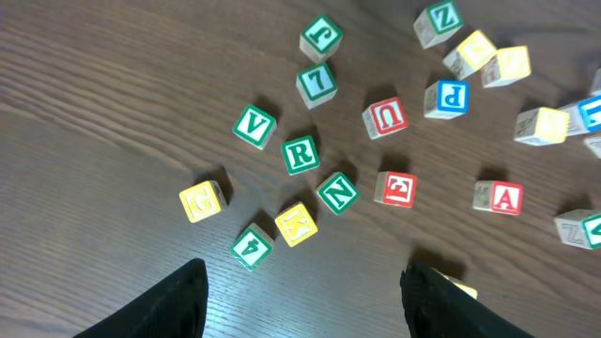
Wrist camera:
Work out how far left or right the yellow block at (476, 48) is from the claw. Approximately 169 millimetres right.
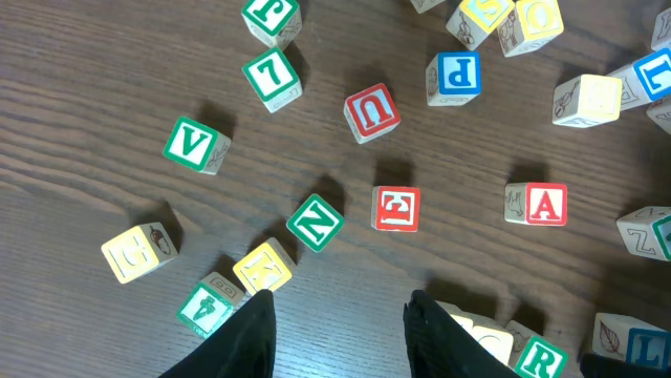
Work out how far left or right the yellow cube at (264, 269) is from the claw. Approximately 49 millimetres left.
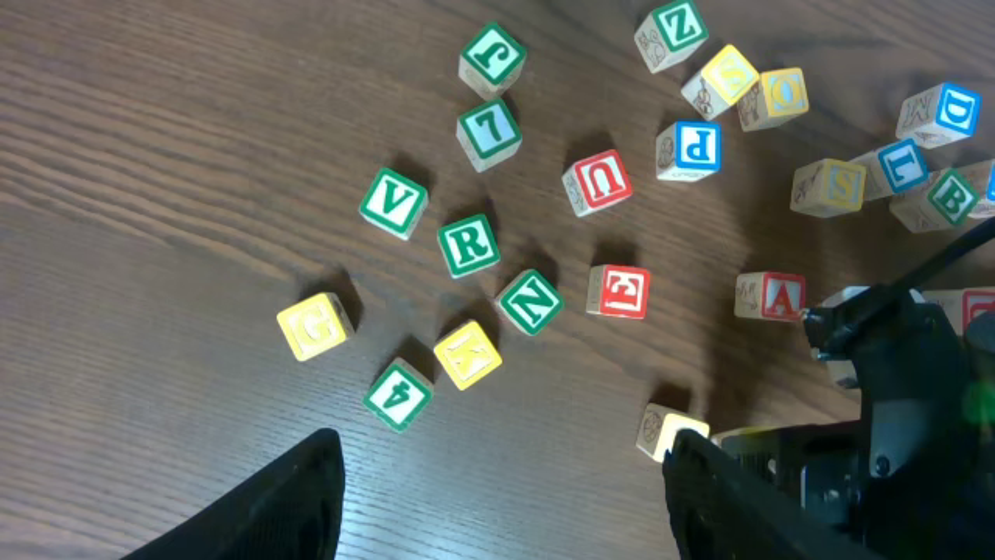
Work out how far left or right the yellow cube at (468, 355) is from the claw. Approximately 18 millimetres left.
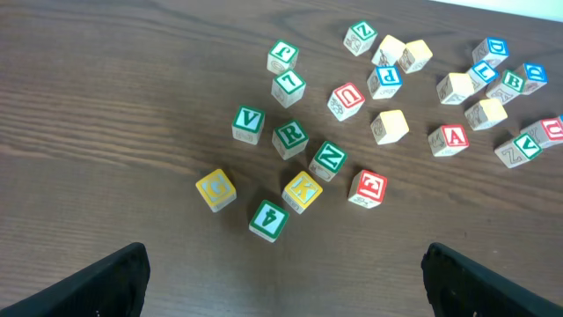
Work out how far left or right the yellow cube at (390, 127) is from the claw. Approximately 126 millimetres right.
